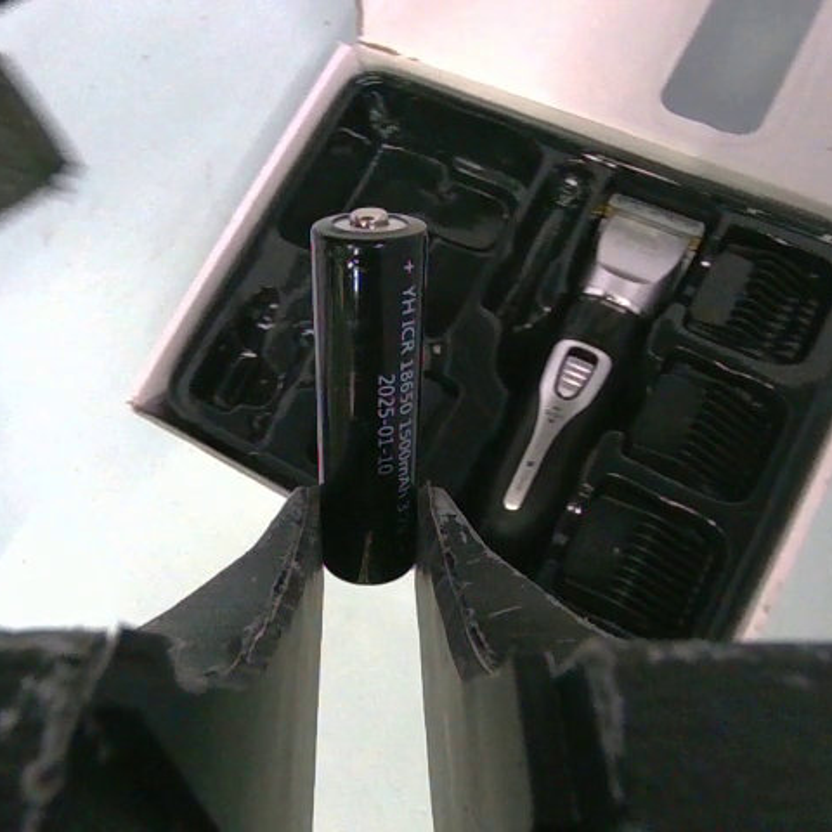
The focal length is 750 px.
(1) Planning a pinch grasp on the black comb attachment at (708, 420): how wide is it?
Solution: 5.1 centimeters
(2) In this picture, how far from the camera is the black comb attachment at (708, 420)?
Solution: 29.9 centimeters
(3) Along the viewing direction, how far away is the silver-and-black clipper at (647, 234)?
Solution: 33.3 centimeters
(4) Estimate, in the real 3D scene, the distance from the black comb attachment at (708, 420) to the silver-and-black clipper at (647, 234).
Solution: 9.1 centimeters
